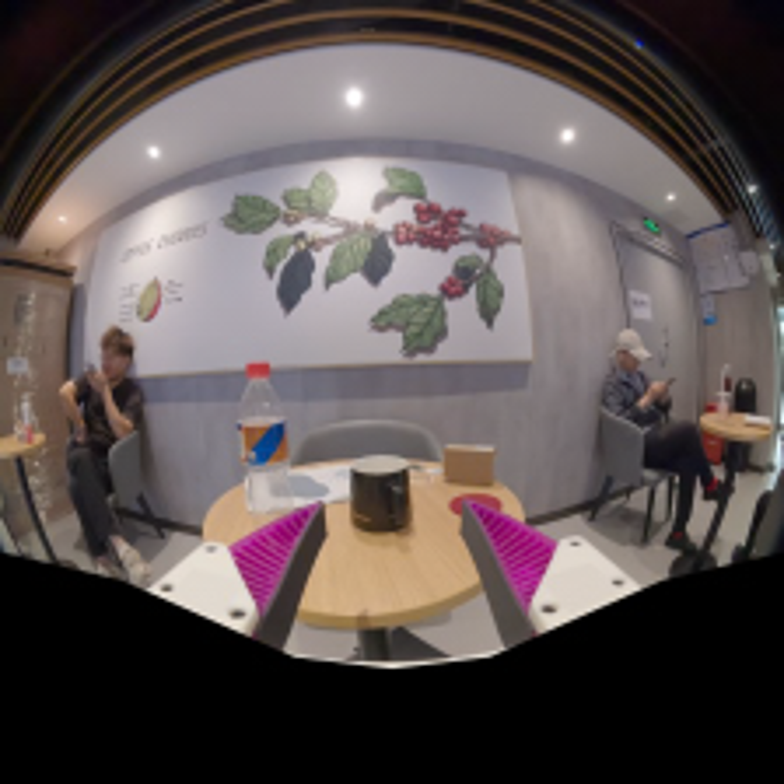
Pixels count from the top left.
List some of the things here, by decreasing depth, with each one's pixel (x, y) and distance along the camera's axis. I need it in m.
1. white paper: [638, 302], 1.715 m
2. coffee plant wall picture: [344, 260], 1.438 m
3. gray chair: [344, 439], 1.399 m
4. gray chair: [621, 439], 1.313 m
5. white paper: [327, 484], 0.613 m
6. brown cardboard box: [463, 463], 0.595 m
7. black mug: [379, 484], 0.414 m
8. plastic bottle: [260, 418], 0.337 m

